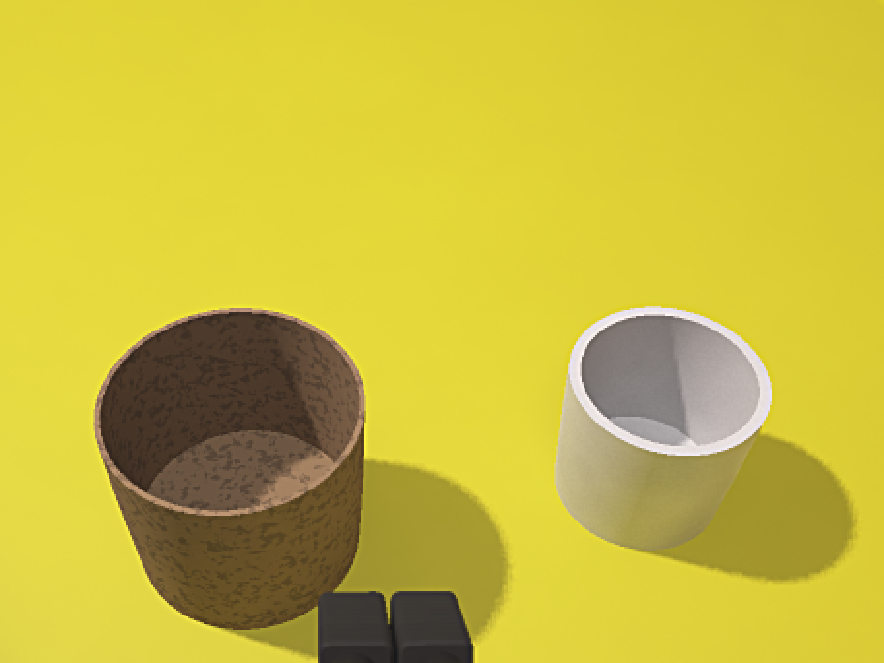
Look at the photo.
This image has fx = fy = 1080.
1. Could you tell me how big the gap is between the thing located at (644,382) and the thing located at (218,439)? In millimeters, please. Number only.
53
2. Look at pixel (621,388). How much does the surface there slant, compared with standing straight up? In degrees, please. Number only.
3
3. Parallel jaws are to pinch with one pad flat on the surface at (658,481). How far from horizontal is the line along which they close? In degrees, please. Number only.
2
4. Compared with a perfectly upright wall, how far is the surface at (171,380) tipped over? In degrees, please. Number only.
2
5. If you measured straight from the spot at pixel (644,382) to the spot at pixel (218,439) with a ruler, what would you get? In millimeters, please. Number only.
122
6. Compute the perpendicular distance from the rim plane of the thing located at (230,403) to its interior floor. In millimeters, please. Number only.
46
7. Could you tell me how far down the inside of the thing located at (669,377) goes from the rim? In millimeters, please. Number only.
40
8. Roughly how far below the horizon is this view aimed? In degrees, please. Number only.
46
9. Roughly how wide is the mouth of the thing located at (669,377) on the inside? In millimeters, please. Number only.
44
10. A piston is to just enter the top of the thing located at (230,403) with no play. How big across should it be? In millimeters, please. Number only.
61
